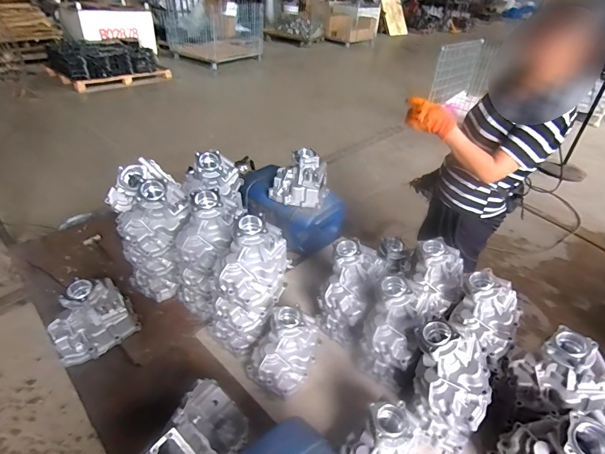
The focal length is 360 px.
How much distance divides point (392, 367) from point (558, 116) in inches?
34.60

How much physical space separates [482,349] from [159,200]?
1057 millimetres

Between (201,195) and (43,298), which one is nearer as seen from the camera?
(201,195)

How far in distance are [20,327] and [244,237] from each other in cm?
140.5

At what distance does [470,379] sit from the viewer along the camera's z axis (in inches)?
35.72

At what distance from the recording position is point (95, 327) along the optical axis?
115.4 cm

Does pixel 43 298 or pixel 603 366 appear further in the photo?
pixel 43 298

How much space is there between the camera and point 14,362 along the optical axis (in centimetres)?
162.1

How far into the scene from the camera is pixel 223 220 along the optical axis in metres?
1.146

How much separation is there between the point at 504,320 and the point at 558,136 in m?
0.574

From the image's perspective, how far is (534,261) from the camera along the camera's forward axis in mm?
2326

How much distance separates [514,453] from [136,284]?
1.289 m

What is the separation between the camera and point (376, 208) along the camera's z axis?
268.0 cm

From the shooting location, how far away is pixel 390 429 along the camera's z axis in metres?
0.854

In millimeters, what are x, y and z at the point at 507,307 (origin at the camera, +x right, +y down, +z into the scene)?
(629, 245, 1071)

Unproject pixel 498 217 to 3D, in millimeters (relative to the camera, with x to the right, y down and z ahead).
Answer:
(711, -34, 1265)

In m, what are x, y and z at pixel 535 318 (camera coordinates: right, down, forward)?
(1.266, 0.499, 1.892)

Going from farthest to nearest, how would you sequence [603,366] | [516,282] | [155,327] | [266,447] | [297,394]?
[516,282] > [155,327] > [297,394] > [603,366] > [266,447]

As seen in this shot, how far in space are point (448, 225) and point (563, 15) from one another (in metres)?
0.742

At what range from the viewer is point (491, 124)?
111.0cm

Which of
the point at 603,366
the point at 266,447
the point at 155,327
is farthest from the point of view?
the point at 155,327

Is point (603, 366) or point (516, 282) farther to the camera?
point (516, 282)

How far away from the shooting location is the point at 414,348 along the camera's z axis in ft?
3.318
